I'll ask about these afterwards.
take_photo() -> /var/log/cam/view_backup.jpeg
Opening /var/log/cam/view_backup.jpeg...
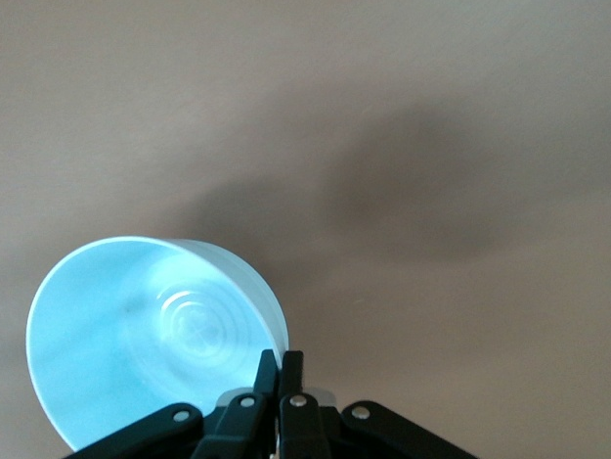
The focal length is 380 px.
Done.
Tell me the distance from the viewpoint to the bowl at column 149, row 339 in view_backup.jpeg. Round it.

8 in

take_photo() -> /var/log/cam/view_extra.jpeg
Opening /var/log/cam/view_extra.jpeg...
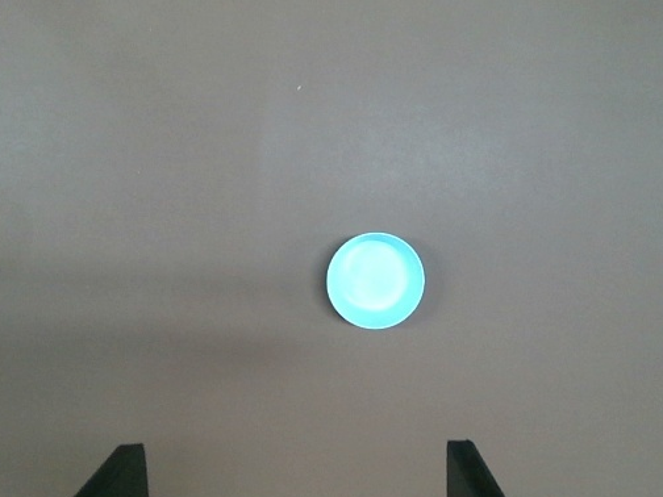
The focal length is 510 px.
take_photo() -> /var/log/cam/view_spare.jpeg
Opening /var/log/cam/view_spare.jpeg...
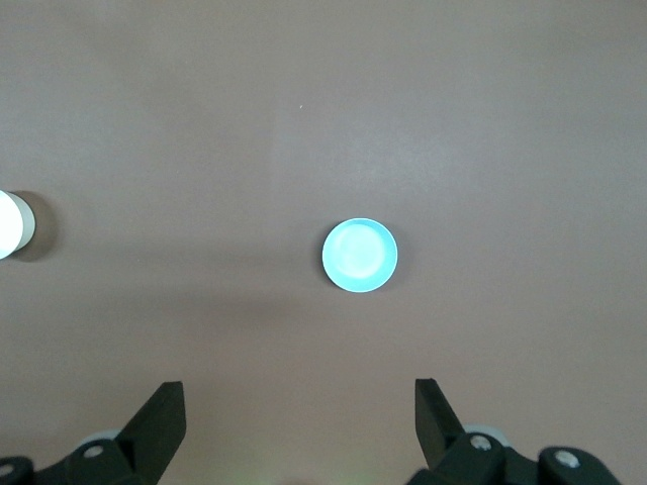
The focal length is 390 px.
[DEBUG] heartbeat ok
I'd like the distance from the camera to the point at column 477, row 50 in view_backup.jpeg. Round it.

9 in

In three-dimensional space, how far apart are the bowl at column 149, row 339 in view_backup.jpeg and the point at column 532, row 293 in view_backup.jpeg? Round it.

11 in

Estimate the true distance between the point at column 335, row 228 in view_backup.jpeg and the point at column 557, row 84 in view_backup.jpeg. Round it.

7 in

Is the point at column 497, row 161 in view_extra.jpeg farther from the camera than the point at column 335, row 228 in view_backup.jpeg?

yes

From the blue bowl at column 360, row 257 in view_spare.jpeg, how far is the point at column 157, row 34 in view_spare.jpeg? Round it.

19 in

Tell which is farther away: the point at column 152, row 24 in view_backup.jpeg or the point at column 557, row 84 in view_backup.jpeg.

the point at column 152, row 24 in view_backup.jpeg

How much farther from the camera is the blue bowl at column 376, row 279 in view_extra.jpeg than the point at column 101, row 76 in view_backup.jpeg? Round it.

14 in

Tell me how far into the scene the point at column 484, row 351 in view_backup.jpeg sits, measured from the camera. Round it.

13 in

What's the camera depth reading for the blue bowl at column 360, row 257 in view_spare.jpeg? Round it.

26 in

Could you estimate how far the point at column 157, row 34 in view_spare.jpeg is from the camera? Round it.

25 in

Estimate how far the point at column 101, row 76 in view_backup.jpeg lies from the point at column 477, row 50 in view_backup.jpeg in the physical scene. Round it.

11 in

